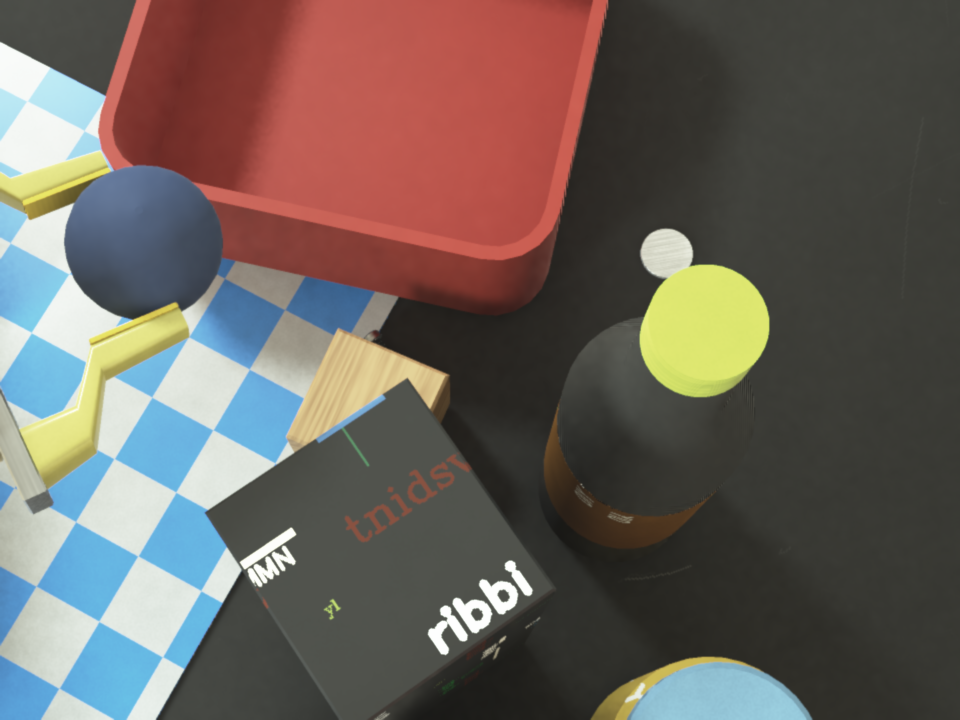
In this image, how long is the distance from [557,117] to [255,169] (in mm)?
130

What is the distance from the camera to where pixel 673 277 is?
1.182ft

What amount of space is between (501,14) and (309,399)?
0.663 ft

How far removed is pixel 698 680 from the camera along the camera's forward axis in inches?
17.28

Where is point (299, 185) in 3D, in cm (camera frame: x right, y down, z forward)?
(-7.6, -7.3, 60.7)

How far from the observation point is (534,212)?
605 millimetres

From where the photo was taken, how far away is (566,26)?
0.628 metres

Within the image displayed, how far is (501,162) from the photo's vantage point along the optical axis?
24.04 inches

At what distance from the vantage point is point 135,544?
1.867ft

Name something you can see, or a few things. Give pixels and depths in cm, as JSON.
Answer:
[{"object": "box", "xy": [385, 561], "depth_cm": 37.9}, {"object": "bottle", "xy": [654, 416], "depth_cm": 39.8}]

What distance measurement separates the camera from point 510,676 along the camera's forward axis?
56.0 centimetres

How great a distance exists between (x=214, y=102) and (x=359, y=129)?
6.3cm

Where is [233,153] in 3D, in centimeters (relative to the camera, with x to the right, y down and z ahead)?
(-10.4, -8.7, 61.0)

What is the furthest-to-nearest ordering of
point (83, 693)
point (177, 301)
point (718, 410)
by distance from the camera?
point (83, 693) > point (718, 410) > point (177, 301)

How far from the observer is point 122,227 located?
1.154 feet

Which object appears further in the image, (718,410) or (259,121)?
(259,121)

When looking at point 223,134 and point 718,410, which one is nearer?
point 718,410

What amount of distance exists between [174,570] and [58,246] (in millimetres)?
145
